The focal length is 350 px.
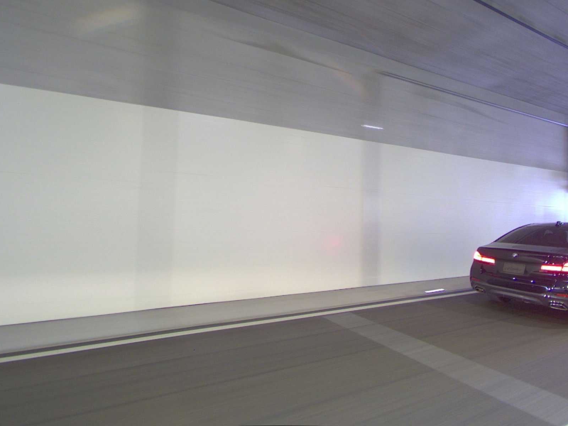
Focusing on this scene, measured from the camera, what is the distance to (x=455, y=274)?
17.5 feet

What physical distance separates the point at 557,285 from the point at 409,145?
451 centimetres

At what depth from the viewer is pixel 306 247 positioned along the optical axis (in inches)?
264

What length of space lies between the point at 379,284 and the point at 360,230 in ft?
3.99

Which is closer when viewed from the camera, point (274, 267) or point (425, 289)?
point (274, 267)

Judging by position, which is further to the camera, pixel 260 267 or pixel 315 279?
pixel 315 279

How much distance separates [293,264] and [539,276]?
12.3ft

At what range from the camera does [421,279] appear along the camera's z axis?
8.28 m

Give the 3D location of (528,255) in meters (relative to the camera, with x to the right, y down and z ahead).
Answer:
(3.27, 0.54, 4.67)

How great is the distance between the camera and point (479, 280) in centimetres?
503

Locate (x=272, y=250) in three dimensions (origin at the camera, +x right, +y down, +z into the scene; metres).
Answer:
(-0.21, 0.65, 6.37)

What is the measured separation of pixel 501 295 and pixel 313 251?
3156mm

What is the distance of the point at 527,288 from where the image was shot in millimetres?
4541

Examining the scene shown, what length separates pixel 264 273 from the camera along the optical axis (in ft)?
20.6

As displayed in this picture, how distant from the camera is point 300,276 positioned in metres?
6.70

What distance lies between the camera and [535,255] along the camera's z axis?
4.64 m

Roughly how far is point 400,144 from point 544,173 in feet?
21.4

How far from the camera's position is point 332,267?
7.04m

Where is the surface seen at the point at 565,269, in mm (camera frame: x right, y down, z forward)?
(3605, 702, 4477)

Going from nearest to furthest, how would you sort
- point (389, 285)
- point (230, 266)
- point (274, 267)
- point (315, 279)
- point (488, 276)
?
point (488, 276)
point (230, 266)
point (274, 267)
point (315, 279)
point (389, 285)

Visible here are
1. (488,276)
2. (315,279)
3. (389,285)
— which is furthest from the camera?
(389,285)

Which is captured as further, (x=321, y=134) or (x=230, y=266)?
(x=321, y=134)

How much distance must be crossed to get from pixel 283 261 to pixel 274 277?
34cm
